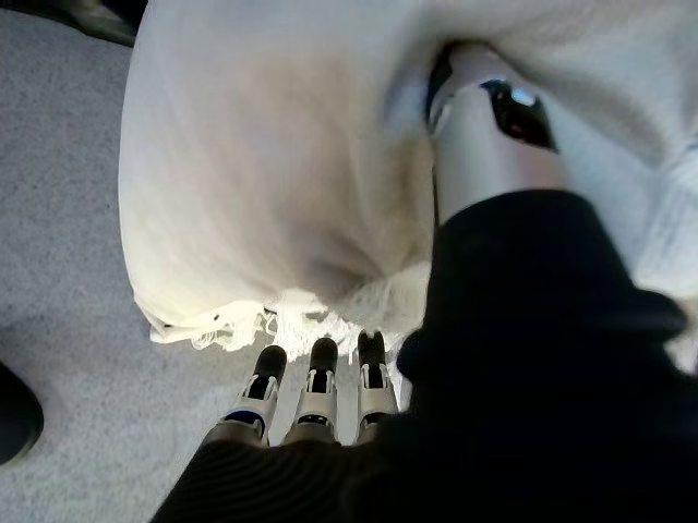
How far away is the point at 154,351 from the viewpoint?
0.287 m

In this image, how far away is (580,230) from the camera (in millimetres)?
56

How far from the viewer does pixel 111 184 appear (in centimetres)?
29.1

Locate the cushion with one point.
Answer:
(274,163)

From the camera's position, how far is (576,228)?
5.7 cm

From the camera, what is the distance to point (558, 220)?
2.26 inches
